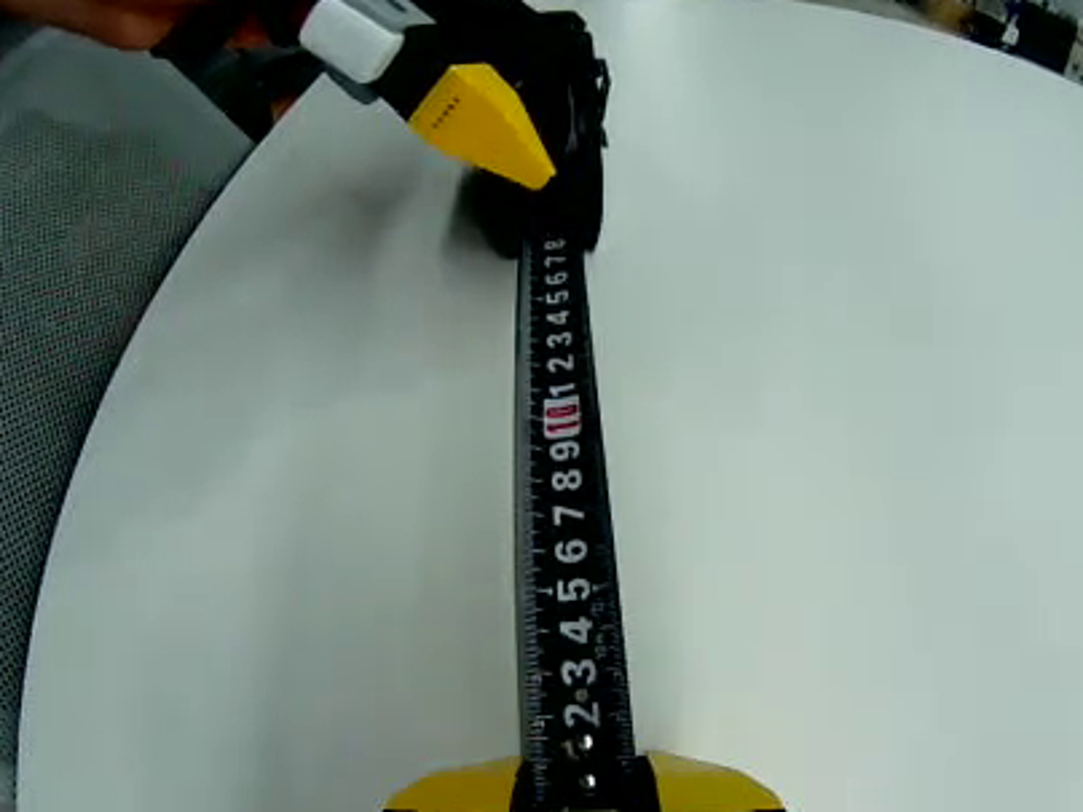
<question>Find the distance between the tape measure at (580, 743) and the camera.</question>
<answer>Roughly 114 mm.</answer>
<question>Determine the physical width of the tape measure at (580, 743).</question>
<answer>Looks like 23 mm.</answer>
